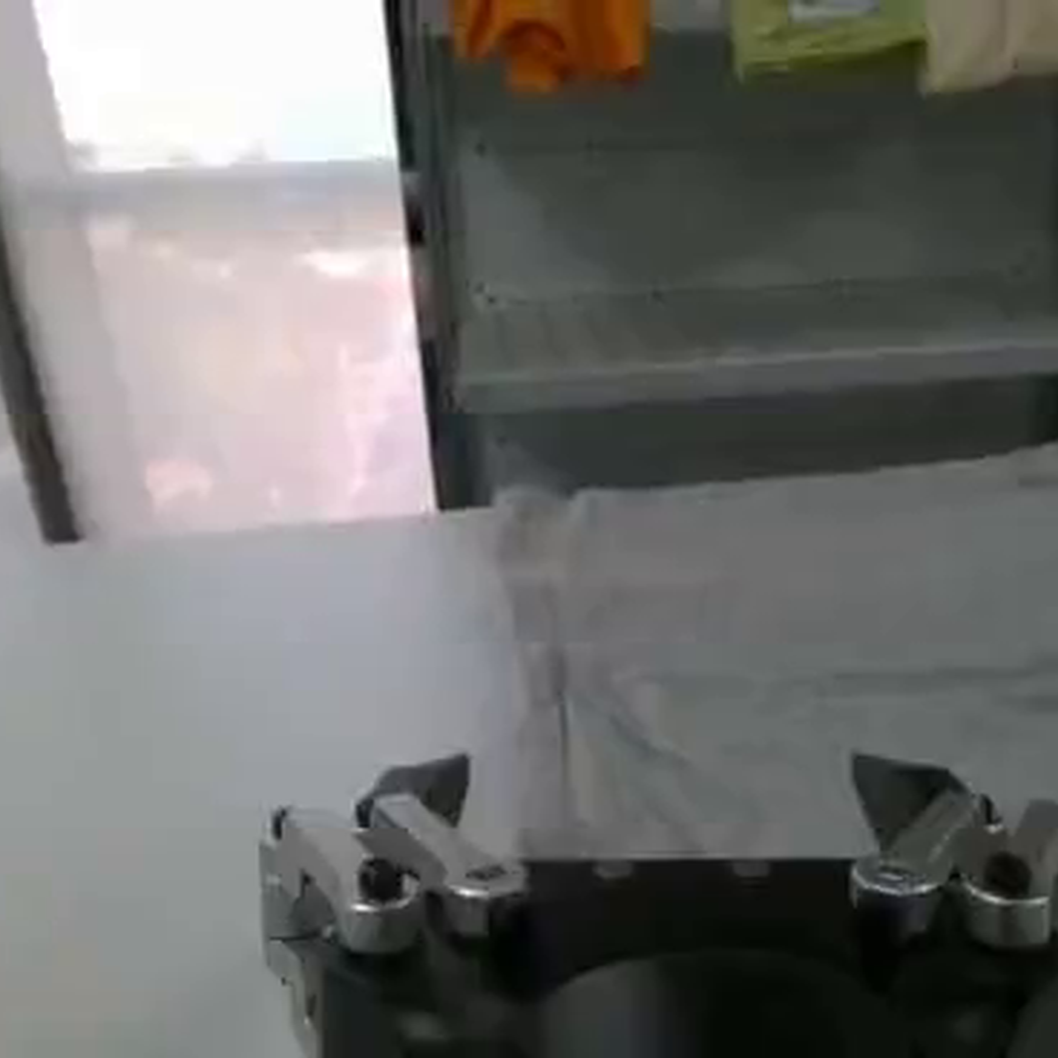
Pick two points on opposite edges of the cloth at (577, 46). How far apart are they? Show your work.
Physical span ≈ 17.6 cm
Edge pixels: (455, 46), (645, 46)
Apparent span = 645 - 455 = 190 px
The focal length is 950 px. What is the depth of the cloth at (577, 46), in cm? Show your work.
Distance from the camera = focal length · physical span / apparent span = 950 · 17.6 / 190 = 88.0 cm
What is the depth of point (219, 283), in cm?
148.4
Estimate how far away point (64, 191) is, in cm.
141.8
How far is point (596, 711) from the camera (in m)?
0.31
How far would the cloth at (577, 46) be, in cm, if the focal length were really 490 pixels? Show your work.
Distance from the camera = focal length · physical span / apparent span = 490 · 17.6 / 190 = 45.4 cm
